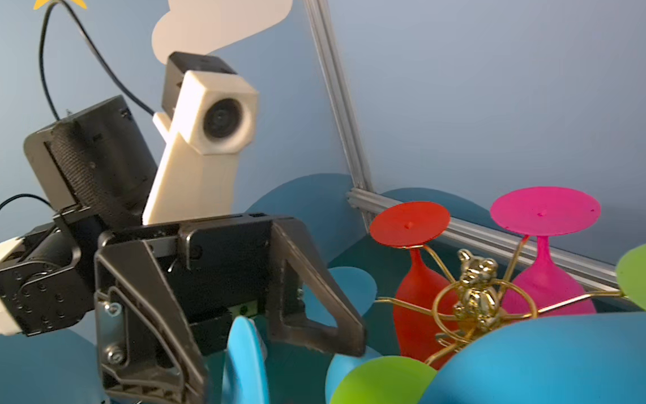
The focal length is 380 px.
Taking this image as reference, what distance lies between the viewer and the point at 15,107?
1.814 ft

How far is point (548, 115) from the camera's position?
589 mm

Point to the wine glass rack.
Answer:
(473,295)

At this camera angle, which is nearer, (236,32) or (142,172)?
(142,172)

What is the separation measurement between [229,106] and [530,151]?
57.7 centimetres

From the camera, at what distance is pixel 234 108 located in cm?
17.7

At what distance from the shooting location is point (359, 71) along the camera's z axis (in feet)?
2.739

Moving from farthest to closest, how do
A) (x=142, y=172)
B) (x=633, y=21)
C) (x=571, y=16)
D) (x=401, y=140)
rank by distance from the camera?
(x=401, y=140) > (x=571, y=16) > (x=633, y=21) > (x=142, y=172)

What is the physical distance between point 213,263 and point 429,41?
1.969 ft

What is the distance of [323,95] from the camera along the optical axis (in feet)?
2.930

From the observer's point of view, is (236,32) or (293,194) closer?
(236,32)

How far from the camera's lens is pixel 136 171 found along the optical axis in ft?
0.731

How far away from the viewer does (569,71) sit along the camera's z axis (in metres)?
0.543

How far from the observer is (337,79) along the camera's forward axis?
0.876 m

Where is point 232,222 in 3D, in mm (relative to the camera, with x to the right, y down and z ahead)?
(-50, 10, 199)

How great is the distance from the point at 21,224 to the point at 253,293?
1.980ft

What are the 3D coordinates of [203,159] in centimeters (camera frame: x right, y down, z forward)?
(-6.1, -2.0, 18.5)

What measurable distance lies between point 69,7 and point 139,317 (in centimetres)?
63.1
